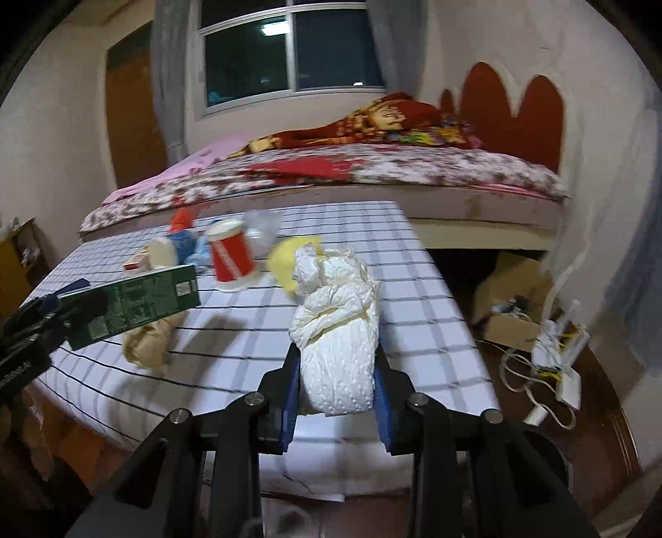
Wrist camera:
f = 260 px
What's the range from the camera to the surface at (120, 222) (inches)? It's roughly 25.1 in from the lens.
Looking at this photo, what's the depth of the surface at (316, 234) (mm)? I'd say 438 mm.
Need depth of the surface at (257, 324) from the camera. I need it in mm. It's roughly 262 mm from the lens.
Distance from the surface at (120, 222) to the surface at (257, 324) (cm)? Roughly 80.7 cm.
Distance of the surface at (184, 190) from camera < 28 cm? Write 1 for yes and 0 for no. 0
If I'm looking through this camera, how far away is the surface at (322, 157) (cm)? 71.6 cm, roughly.
